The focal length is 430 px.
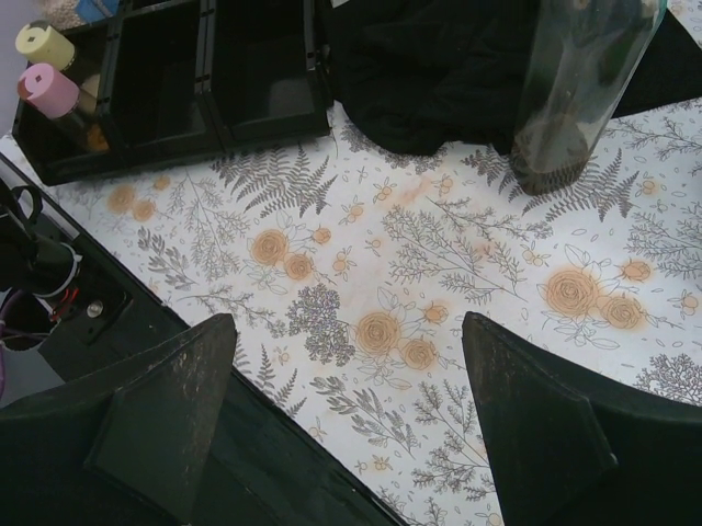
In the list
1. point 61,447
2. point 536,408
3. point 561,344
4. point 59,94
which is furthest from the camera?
point 59,94

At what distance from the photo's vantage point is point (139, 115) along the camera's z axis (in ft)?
1.659

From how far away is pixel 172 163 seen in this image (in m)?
0.512

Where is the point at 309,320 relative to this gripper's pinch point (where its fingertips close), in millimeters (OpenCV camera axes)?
(-38, 31, 264)

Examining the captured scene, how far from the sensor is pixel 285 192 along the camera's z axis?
0.467m

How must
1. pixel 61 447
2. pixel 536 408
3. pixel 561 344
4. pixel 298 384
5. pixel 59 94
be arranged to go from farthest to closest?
pixel 59 94 > pixel 298 384 > pixel 561 344 > pixel 536 408 > pixel 61 447

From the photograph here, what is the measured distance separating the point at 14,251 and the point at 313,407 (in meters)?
0.317

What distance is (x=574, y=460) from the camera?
7.4 centimetres

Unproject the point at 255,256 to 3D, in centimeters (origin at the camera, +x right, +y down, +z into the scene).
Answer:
(-10.0, -1.1, 45.0)

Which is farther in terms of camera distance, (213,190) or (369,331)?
(213,190)

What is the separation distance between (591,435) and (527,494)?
0.035 m

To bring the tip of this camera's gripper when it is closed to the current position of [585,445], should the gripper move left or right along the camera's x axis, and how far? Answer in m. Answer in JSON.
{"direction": "right", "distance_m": 0.040}

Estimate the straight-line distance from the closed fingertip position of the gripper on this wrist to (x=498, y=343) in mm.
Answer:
54

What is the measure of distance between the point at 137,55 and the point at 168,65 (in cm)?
5.2

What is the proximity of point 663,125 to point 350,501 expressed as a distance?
1.444 feet

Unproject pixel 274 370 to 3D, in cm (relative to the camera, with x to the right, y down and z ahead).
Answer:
(-7.2, 9.7, 40.5)

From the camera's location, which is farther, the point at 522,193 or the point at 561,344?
the point at 522,193

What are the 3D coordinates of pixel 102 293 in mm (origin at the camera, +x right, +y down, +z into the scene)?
(-274, 28, 470)

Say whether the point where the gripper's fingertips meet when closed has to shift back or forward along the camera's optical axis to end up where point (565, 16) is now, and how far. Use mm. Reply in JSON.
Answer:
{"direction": "forward", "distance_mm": 91}

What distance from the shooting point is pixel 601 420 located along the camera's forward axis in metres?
0.066

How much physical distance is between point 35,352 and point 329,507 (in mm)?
371

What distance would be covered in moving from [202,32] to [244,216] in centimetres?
20.2

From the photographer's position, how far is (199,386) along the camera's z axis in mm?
114

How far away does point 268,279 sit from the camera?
438mm

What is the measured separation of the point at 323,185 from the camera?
45.9 centimetres

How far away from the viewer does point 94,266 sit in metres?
0.490

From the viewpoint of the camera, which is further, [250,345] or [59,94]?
[59,94]
